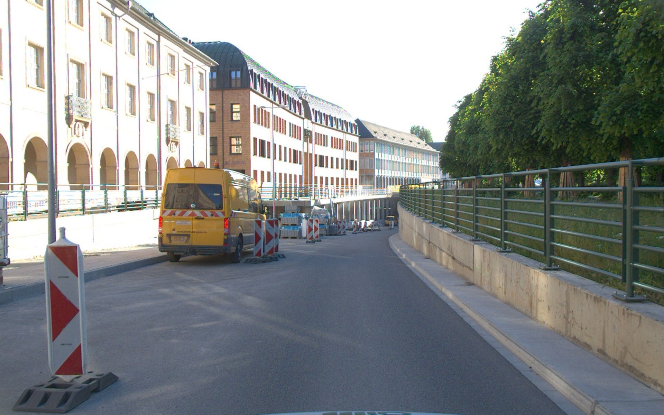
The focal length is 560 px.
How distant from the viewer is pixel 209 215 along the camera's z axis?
579 inches

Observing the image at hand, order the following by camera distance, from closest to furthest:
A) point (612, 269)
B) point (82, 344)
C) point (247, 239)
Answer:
1. point (82, 344)
2. point (612, 269)
3. point (247, 239)

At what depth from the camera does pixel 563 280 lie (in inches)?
250

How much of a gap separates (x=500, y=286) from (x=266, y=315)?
3.76 m

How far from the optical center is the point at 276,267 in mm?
14549

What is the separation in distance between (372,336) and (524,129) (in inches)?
848

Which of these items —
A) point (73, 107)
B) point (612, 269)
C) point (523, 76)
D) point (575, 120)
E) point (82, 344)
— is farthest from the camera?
point (73, 107)

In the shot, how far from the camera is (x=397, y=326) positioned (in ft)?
23.7

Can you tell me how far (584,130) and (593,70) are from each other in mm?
2003

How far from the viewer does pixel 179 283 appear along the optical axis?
36.4ft

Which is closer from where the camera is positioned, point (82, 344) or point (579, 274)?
point (82, 344)

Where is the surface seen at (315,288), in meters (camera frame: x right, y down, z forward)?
(-0.43, 1.54, 10.71)

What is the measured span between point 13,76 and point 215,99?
40.9 m

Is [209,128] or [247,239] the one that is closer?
[247,239]

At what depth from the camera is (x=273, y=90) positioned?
76460 millimetres

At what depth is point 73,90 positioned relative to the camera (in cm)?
3193

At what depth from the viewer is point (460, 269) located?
39.5 ft

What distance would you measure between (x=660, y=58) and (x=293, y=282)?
1062 centimetres

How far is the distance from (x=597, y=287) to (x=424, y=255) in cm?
1148

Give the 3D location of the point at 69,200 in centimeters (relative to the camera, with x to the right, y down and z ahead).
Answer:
(-1461, -22, 3046)

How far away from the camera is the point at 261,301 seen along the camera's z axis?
913 centimetres

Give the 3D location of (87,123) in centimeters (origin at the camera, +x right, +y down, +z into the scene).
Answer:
(-1464, -451, 3274)

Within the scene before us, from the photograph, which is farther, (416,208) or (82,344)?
(416,208)
